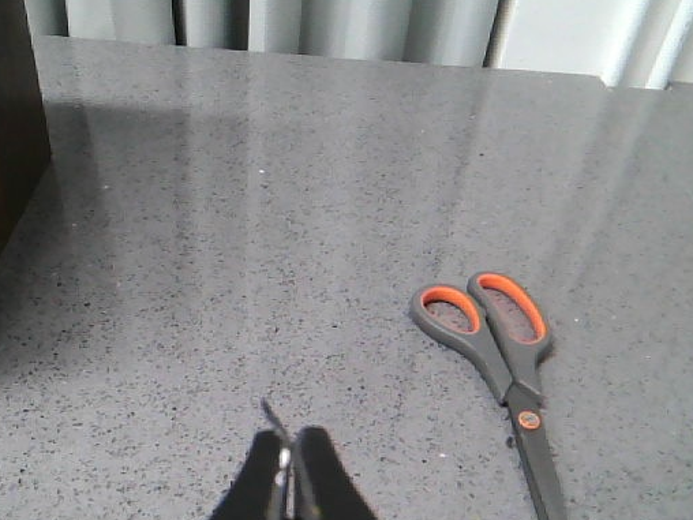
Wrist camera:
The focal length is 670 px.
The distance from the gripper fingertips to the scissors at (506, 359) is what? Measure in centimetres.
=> 28.2 centimetres
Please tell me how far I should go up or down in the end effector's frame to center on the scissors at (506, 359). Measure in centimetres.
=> down: 9.4 centimetres
